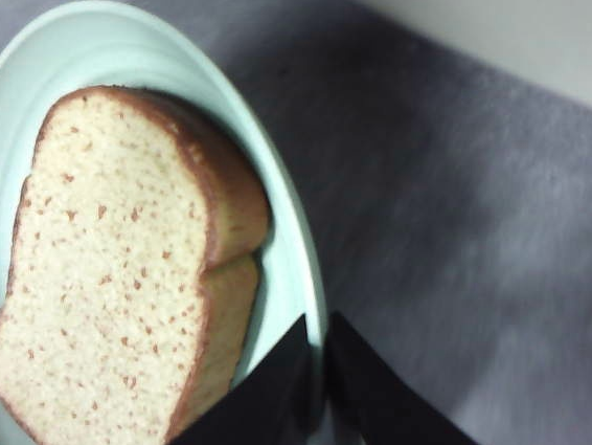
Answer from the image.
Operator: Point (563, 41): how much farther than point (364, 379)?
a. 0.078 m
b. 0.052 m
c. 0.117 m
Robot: b
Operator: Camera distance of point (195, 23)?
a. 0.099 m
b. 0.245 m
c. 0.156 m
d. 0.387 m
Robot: b
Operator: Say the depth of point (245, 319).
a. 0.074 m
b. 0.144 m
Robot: b
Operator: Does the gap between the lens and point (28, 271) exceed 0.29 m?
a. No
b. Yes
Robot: a
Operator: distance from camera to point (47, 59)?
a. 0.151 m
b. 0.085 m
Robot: a
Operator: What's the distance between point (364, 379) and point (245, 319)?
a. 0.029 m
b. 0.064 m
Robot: b
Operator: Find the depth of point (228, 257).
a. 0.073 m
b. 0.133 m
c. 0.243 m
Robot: b
